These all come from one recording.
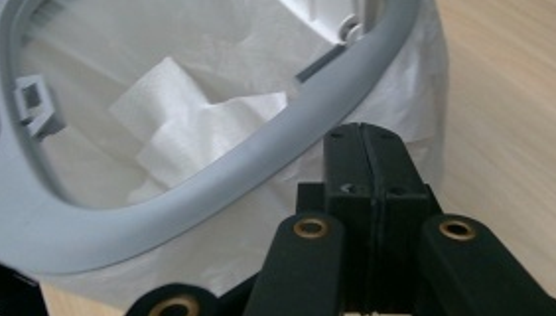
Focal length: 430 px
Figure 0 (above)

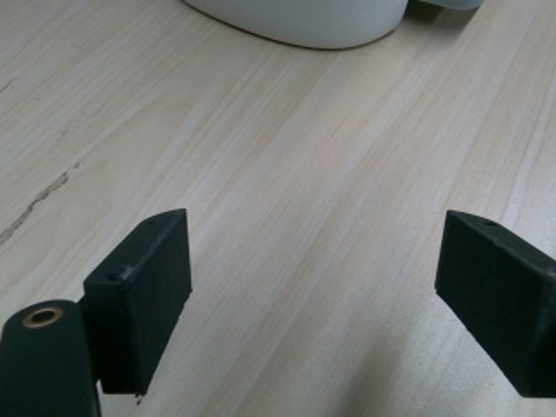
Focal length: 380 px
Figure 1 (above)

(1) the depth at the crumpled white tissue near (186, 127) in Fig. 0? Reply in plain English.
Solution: Roughly 0.242 m.
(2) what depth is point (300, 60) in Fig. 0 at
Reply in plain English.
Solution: 0.268 m, roughly.
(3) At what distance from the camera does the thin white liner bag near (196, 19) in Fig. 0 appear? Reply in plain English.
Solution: About 0.270 m from the camera.
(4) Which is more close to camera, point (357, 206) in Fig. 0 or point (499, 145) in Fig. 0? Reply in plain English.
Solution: It's point (357, 206) in Fig. 0.
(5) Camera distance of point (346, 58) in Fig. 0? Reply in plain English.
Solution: That's 0.145 m.
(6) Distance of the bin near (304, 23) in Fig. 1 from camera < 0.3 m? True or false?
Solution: True.
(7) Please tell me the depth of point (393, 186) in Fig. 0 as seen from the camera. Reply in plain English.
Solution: Roughly 0.080 m from the viewpoint.
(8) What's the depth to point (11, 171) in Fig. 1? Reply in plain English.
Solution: The depth is 0.186 m.
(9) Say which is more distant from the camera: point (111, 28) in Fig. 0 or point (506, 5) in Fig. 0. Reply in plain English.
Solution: Point (506, 5) in Fig. 0, I'd say.
